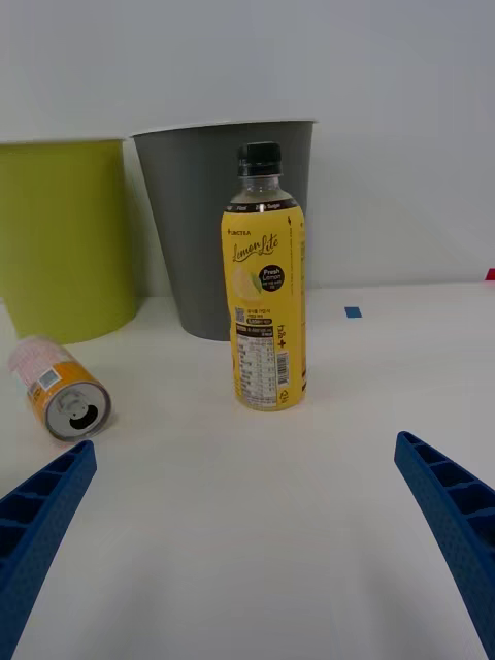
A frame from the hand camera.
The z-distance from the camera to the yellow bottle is twelve inches.
